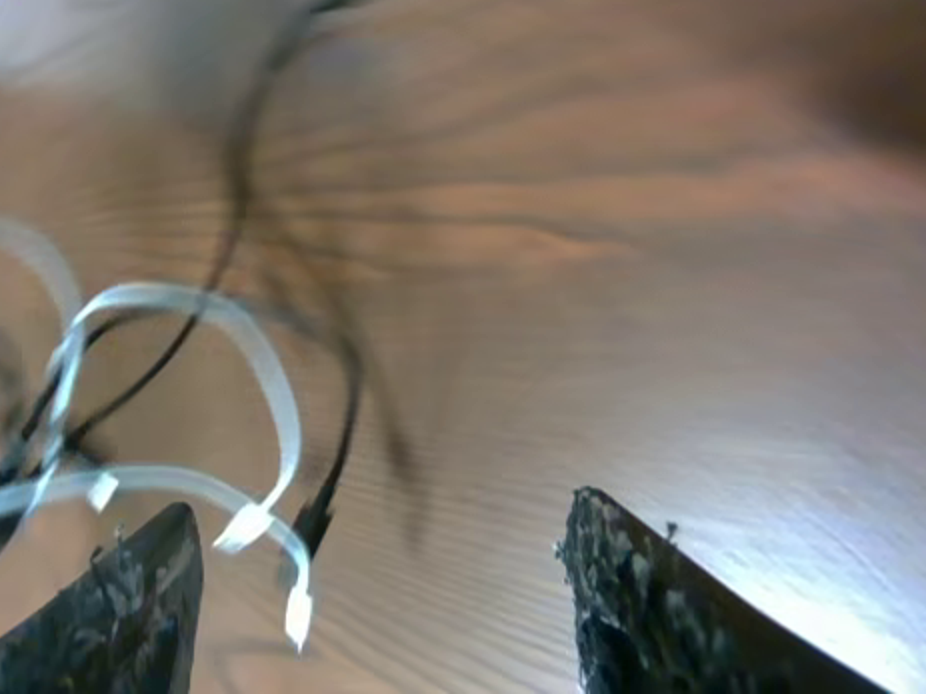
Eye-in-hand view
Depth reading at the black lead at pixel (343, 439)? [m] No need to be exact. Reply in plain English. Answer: From where the picture was taken, the black lead at pixel (343, 439) is about 0.30 m away.
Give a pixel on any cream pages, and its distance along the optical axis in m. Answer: The camera can't see the cream pages from here.
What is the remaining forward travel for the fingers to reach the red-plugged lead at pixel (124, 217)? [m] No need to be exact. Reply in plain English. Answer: I can't spot any red-plugged lead.
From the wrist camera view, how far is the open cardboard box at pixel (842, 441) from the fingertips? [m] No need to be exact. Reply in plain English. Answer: I don't see an open cardboard box.
